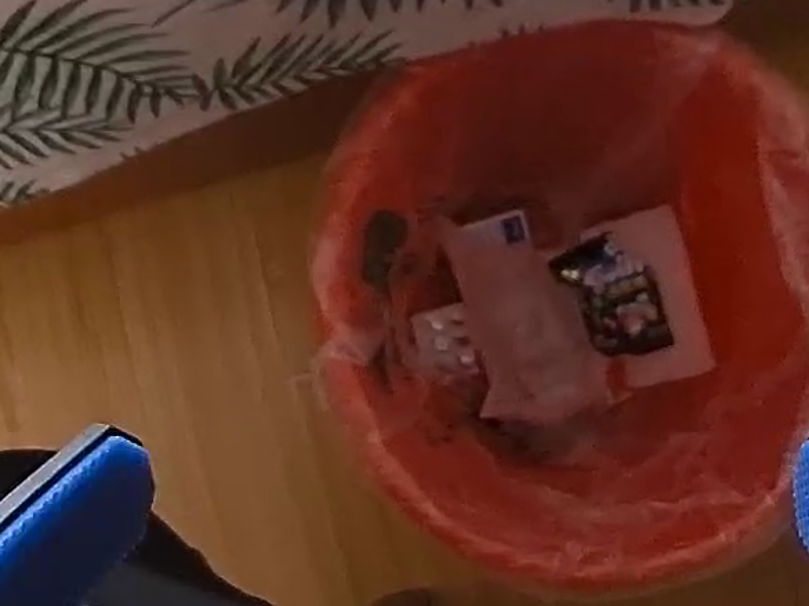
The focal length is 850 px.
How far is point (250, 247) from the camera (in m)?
0.73
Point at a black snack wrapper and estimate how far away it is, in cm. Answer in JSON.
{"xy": [619, 297], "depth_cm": 59.5}
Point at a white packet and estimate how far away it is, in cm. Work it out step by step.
Pixel: (515, 322)
Edges: (502, 214), (551, 427)
Size in the image = √((551 − 502)² + (427 − 214)²) = 219 px
Real size ≈ 16.1 cm
Depth = focal length × real size ÷ size in the image = 850 × 16.1 ÷ 219 = 62.5 cm
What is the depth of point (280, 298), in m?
0.72
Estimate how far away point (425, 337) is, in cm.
63.1
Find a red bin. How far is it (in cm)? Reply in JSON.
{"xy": [750, 191], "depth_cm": 46.5}
